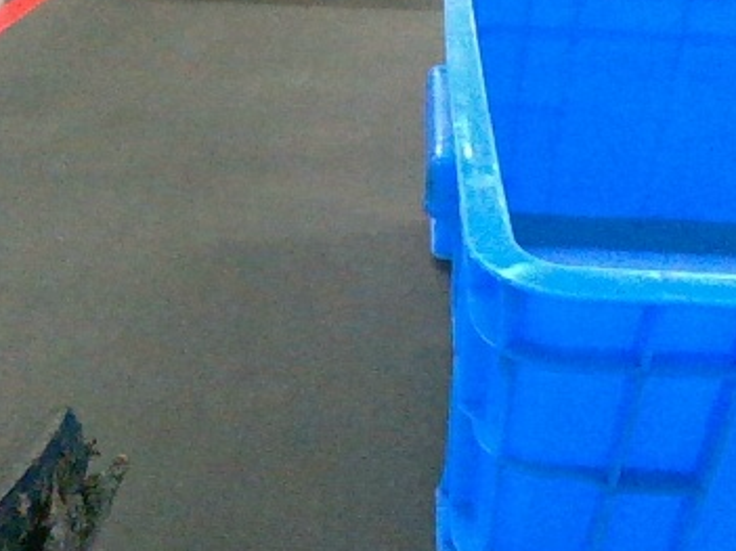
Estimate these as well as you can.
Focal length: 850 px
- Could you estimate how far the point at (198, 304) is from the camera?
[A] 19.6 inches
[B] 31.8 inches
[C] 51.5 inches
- [A]
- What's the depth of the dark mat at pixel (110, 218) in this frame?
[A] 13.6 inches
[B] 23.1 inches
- [B]
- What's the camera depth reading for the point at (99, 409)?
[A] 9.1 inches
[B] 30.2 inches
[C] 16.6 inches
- [C]
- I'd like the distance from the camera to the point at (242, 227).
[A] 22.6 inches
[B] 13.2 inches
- [A]
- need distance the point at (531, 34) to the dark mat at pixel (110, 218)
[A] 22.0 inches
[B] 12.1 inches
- [B]
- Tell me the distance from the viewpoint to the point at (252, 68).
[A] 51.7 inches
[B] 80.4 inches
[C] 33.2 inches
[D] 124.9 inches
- [C]
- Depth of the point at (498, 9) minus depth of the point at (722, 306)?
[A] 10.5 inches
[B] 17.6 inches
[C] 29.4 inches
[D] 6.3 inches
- [A]
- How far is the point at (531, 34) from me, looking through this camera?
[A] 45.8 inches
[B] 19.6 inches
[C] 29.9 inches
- [B]
